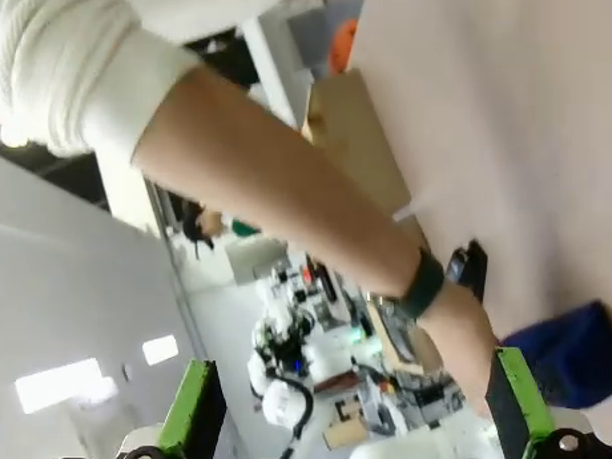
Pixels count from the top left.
Please report the distance between the lens and the spot at pixel (x=161, y=387). I need it in metres. Answer in JSON.
=> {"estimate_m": 4.102}
how far away is the pouch @ (x=570, y=351) from the spot at pixel (x=205, y=266)
I need it in metres. Answer in JSON.
=> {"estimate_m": 5.933}
Figure out the depth difference between the spot at pixel (x=519, y=129) and the closer pouch @ (x=570, y=351)
I need it in metres. Answer in JSON.
=> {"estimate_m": 0.068}
